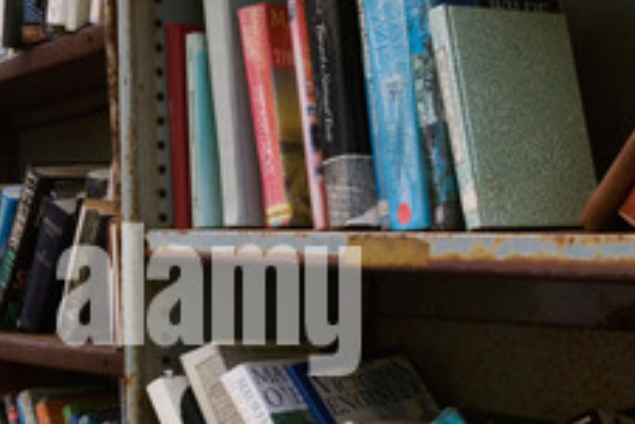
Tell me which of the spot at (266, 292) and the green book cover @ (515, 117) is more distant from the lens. spot at (266, 292)
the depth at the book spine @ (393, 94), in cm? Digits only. 145.0
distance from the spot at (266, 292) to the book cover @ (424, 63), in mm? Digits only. 414
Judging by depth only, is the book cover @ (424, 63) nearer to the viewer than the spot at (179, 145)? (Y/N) Y
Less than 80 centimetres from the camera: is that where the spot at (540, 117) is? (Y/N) N
